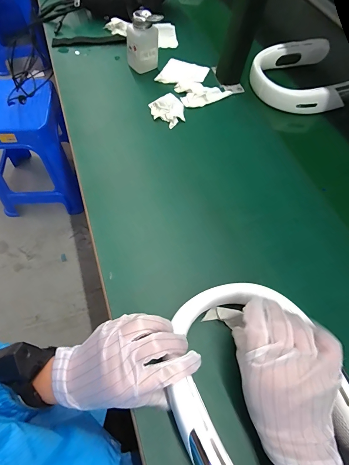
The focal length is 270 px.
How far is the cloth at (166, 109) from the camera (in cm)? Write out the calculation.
Endpoints: (159, 97), (174, 126)
True size ≈ 6.6 cm
Size in pixels = √((174 − 159)² + (126 − 97)²) = 33 px
Distance = focal length × true size ÷ size in pixels = 270 × 6.6 ÷ 33 = 54.0 cm
